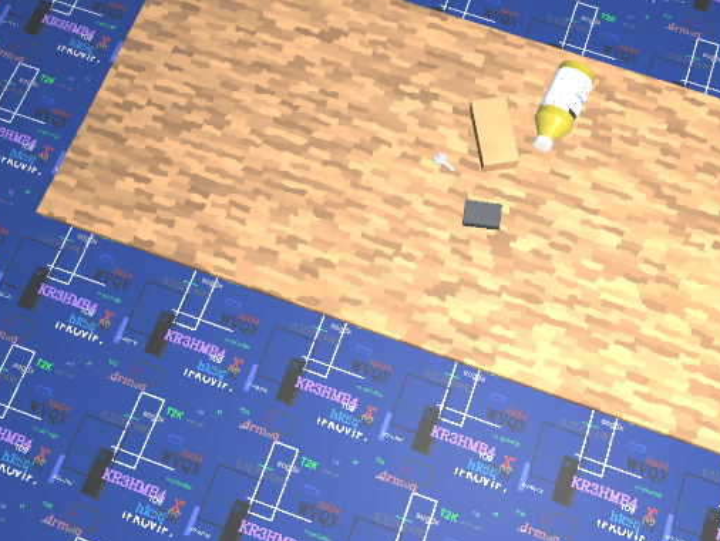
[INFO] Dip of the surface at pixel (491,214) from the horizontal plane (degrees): 0
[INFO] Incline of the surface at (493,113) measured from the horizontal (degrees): 0
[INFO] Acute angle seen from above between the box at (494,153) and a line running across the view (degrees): 82
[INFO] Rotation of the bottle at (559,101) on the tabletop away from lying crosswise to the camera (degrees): 62
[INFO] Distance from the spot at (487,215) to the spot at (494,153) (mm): 107
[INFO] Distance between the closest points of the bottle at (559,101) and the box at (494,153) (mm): 28
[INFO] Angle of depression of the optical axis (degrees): 76
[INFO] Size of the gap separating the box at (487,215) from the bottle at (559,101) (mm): 117
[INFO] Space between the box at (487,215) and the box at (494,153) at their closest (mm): 59
